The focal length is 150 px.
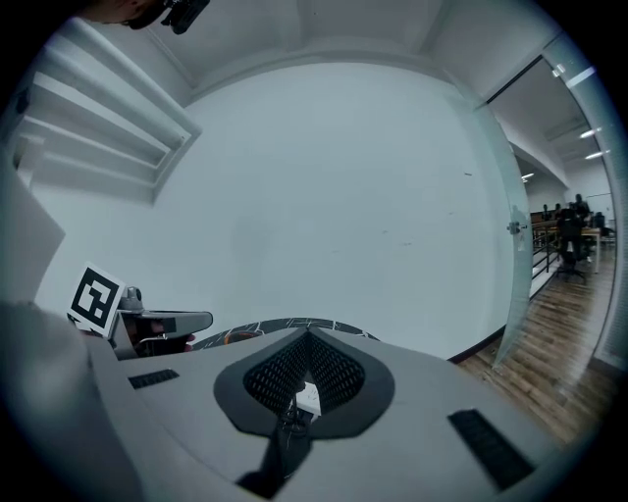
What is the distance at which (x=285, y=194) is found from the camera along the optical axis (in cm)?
71.4

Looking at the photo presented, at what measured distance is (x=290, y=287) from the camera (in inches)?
28.71

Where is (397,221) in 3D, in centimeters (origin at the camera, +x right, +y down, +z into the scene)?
(43.5, -16.3, 68.9)

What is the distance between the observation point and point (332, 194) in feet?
2.31

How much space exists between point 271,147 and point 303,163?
21.7cm

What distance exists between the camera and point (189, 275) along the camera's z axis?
75.2cm

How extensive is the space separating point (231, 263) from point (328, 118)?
0.99 metres

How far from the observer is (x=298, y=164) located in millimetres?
705

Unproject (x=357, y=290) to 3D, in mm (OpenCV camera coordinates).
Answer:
(224, 189, 711)

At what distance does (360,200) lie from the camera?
0.70 m

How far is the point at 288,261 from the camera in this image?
2.380ft

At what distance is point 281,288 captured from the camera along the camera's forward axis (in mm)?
732

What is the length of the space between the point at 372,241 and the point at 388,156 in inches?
19.27

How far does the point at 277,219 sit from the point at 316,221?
197 millimetres
